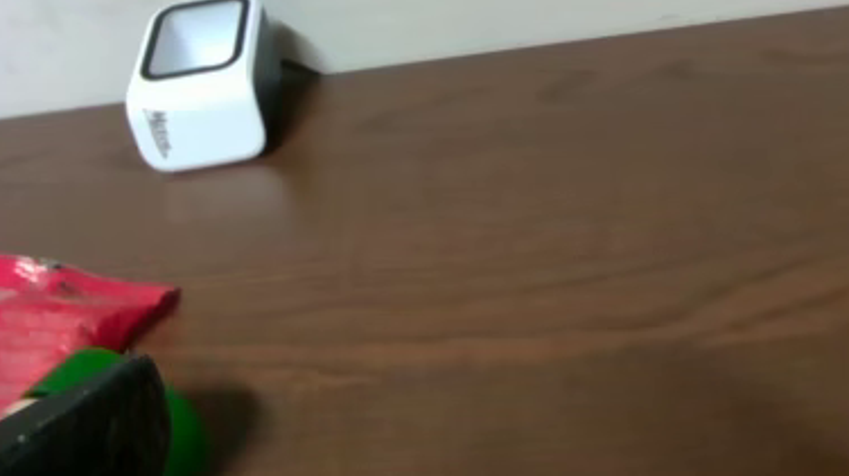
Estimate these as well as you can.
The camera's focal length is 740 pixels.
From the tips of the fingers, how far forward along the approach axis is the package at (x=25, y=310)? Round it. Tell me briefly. 21 centimetres from the fingertips.
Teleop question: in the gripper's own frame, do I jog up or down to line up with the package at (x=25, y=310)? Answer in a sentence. In the gripper's own frame, the vertical direction toward the package at (x=25, y=310) is down.
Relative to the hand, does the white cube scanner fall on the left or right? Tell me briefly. Should be left.
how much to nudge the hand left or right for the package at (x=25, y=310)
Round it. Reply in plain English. 24 centimetres to the left to line up with the package at (x=25, y=310).
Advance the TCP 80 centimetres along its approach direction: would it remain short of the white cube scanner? no
